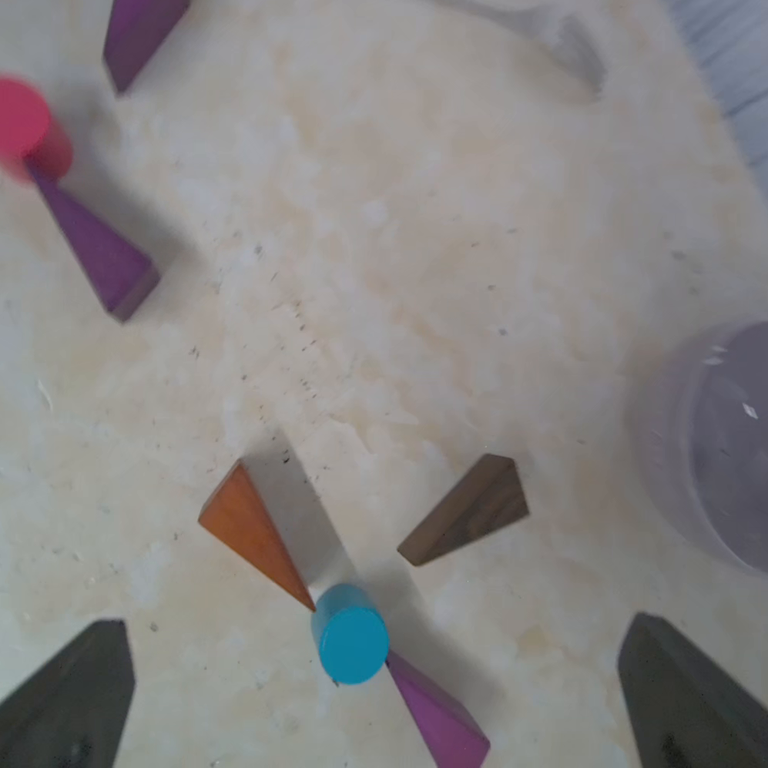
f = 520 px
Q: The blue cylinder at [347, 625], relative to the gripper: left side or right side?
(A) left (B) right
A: A
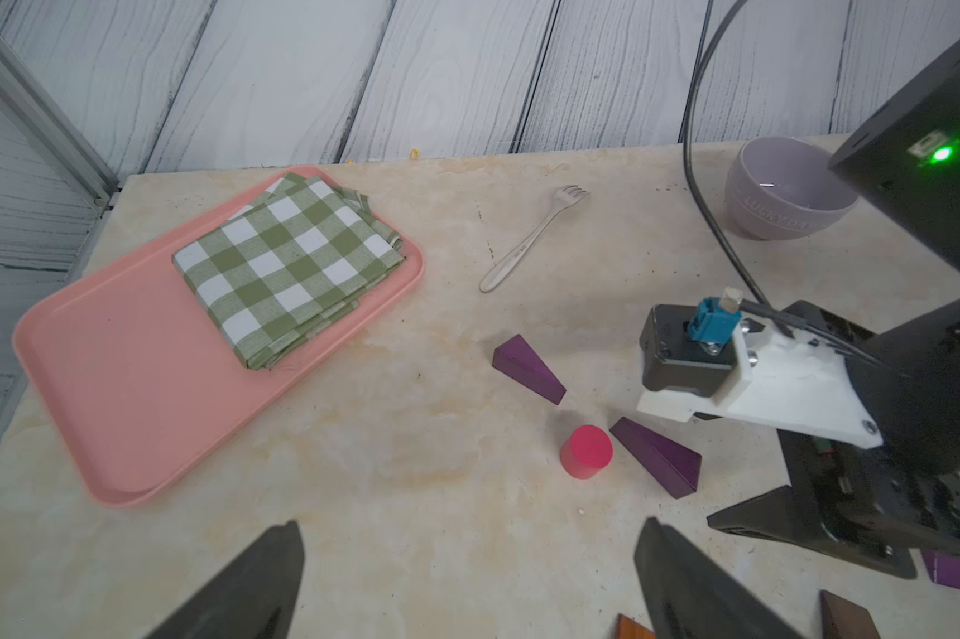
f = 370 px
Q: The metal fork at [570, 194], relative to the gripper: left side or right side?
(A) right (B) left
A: A
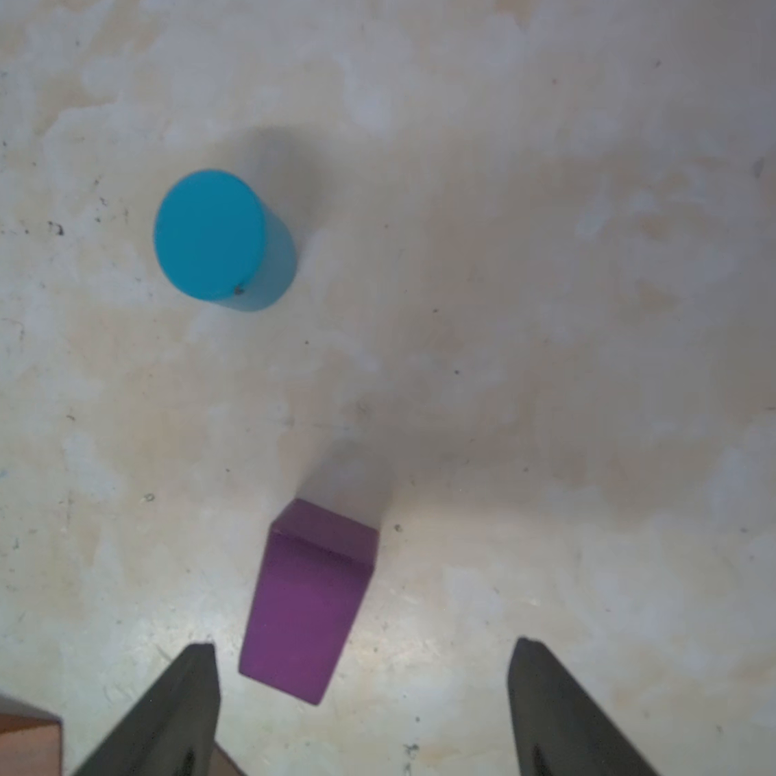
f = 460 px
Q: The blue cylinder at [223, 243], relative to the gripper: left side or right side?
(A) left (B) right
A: A
